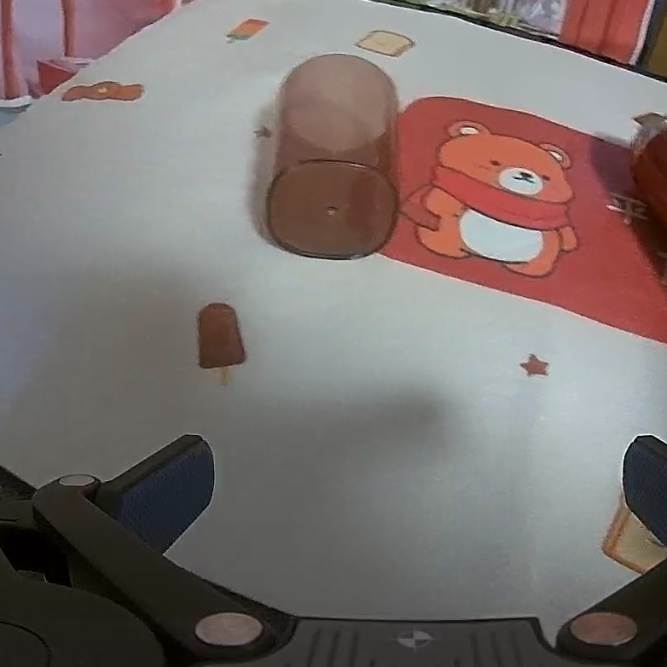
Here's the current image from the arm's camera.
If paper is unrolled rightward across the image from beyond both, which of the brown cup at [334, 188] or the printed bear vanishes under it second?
the printed bear
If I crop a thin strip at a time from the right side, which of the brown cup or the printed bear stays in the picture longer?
the brown cup
